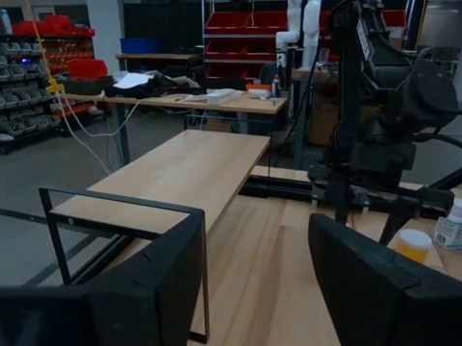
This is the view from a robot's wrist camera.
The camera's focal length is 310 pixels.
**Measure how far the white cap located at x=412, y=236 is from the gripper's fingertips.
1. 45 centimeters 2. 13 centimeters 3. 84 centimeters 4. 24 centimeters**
1

